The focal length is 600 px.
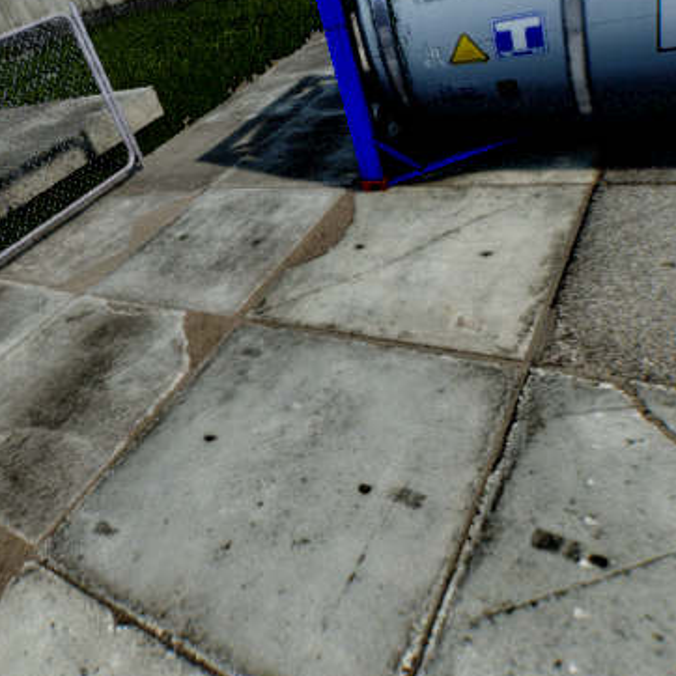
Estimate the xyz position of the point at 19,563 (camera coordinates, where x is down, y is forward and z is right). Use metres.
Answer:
(1.17, 3.20, -1.70)

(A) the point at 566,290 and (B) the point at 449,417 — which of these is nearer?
(B) the point at 449,417

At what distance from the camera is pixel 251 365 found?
13.1 ft

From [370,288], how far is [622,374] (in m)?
1.70

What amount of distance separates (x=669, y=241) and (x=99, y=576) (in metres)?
3.80

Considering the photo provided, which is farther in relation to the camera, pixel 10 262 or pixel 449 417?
pixel 10 262

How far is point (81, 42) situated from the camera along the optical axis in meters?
6.49

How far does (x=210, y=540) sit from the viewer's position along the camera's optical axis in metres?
3.04

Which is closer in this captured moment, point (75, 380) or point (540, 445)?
point (540, 445)

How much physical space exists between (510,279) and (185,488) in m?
2.39

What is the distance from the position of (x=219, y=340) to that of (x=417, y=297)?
1425 millimetres

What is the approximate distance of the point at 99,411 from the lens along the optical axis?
399cm

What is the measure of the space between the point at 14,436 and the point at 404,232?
323cm

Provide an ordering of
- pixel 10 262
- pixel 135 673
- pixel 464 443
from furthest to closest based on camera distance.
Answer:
1. pixel 10 262
2. pixel 464 443
3. pixel 135 673

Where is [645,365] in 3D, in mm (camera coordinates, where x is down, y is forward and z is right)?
(105, 3236, 1527)

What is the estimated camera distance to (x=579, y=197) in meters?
4.55

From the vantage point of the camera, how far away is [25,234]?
6.95 m

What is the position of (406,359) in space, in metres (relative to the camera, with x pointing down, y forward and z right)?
(0.10, 3.67, 0.39)

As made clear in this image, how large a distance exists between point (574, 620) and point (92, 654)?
1985mm

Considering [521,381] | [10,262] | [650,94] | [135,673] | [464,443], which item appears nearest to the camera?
[135,673]

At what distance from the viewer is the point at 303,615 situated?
8.75ft

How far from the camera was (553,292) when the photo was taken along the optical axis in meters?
3.81

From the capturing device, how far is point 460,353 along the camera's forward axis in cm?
360
